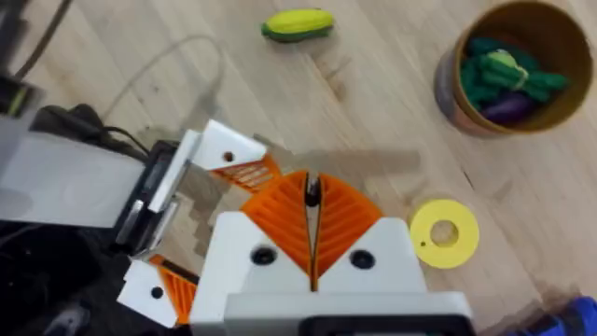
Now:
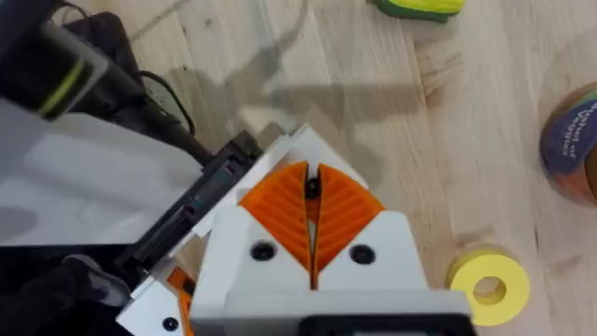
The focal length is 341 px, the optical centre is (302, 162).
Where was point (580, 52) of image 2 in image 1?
[438, 25]
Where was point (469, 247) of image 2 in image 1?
[415, 203]
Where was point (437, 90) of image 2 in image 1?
[340, 85]
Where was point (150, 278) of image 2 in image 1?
[136, 260]
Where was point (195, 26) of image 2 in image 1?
[147, 95]
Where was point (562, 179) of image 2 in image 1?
[461, 122]
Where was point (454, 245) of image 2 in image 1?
[402, 204]
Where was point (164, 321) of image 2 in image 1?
[152, 291]
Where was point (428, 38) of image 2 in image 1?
[319, 50]
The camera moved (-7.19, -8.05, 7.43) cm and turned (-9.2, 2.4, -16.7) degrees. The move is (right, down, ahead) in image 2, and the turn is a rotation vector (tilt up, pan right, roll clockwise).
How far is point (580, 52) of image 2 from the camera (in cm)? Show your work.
In image 1: (438, 25)
Lens distortion: small
With the camera's turn undone = (438, 25) rotated by (9.2, -2.4, 16.7) degrees = (474, 8)
Shift in x = 474 − 580 = -106 px
Pixels from centre = 474 − 302 = 172 px
Depth = (focal length × move right − pixels from centre × move ahead) / shift = (341 × (-7.19) − 172 × 7.43) / (-106) = (-2451.79 − 1277.96) / (-106) = -3729.75 / (-106) = 35.2 cm
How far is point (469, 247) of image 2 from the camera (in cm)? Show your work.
In image 1: (415, 203)
Lens distortion: small
With the camera's turn undone = (415, 203) rotated by (9.2, -2.4, 16.7) degrees = (390, 177)
Shift in x = 390 − 469 = -79 px
Pixels from centre = 390 − 302 = 88 px
Depth = (focal length × move right − pixels from centre × move ahead) / shift = (341 × (-7.19) − 88 × 7.43) / (-79) = (-2451.79 − 653.84) / (-79) = -3105.63 / (-79) = 39.3 cm
